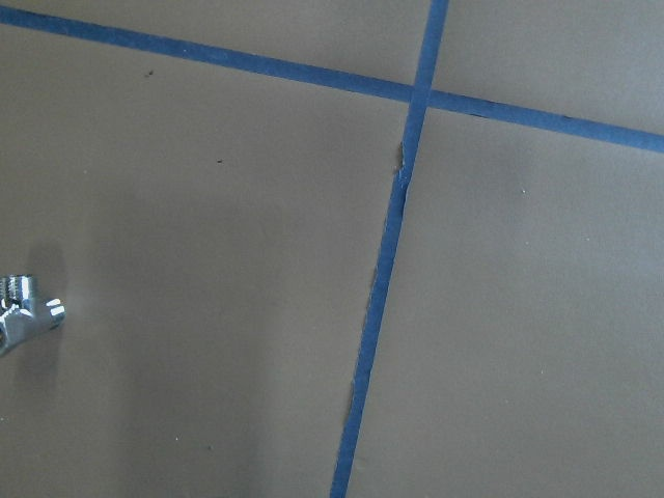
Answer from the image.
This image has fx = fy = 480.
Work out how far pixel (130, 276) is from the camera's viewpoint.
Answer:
About 29.3 centimetres.
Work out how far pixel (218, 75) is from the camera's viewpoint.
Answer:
About 28.4 centimetres.
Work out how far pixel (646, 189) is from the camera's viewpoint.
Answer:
About 29.2 centimetres.
